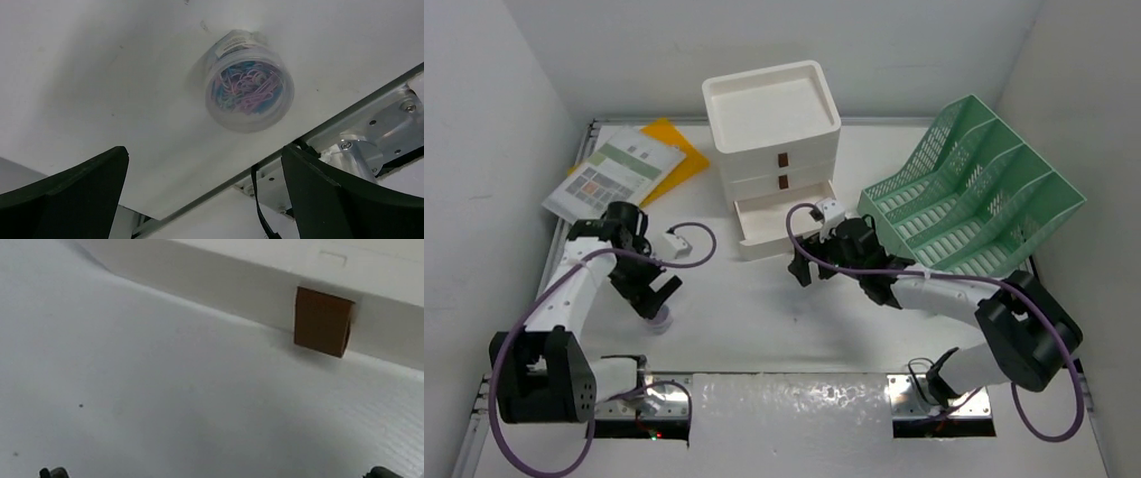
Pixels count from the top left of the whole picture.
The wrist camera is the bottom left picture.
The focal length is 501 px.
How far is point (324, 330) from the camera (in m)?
0.186
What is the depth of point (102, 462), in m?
0.242
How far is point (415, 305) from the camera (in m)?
0.151
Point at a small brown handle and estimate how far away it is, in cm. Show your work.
Position in the image: (324, 322)
Opposite edges: (295, 315), (349, 330)
Size in pixels = sqrt((349 - 295)^2 + (330 - 315)^2) = 56 px
Real size: about 2.0 cm
Depth = focal length * real size / size in pixels = 501 * 2.0 / 56 = 17.9 cm
